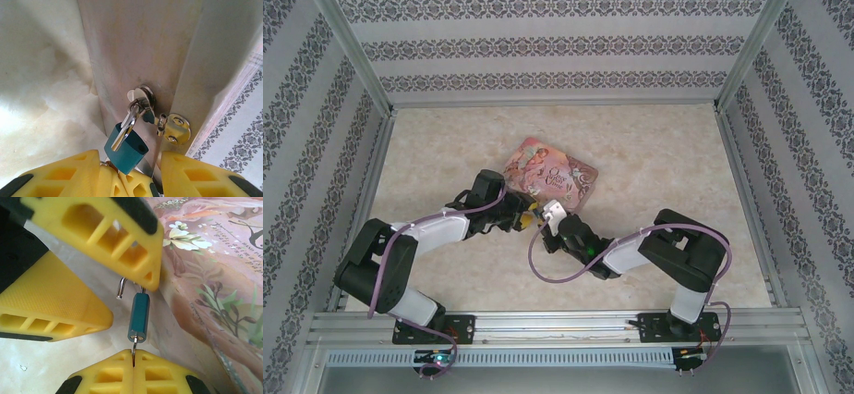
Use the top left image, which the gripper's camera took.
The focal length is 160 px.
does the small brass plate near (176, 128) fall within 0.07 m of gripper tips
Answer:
yes
